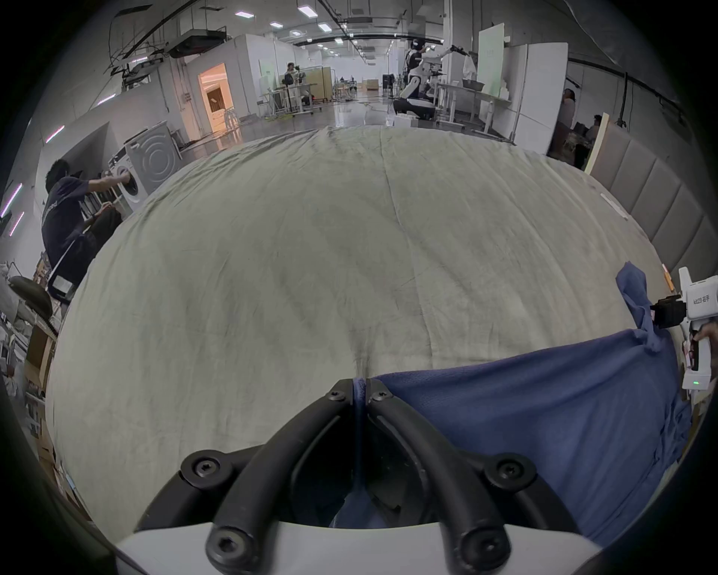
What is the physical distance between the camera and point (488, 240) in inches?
9.00

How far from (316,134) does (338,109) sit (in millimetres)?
4767

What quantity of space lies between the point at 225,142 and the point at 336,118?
2.339 meters

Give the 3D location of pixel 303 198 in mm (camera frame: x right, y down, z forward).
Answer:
(-84, -134, 296)

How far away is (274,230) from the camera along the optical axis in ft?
0.833

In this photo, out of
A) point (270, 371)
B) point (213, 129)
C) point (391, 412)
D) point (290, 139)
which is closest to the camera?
point (391, 412)

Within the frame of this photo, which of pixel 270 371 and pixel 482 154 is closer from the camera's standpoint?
pixel 270 371

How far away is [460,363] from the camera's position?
0.482 feet

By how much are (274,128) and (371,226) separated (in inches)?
175.26

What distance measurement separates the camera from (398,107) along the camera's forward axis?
2.670 m

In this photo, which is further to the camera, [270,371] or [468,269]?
[468,269]

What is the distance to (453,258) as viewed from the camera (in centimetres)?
21.2

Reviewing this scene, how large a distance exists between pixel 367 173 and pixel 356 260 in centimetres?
21.8

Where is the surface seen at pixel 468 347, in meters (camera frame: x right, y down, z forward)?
(0.088, 0.048, 0.154)

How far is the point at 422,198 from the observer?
0.284 m

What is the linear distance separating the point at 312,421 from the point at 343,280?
143 mm

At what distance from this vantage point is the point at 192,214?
1.035ft

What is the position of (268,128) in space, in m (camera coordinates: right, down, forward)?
(-1.789, -3.126, 3.167)

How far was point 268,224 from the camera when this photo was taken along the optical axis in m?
0.263

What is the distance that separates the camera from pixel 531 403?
0.110 meters

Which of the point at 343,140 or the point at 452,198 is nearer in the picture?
the point at 452,198

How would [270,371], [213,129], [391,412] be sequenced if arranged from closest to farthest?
[391,412] < [270,371] < [213,129]

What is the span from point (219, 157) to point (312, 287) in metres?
0.755
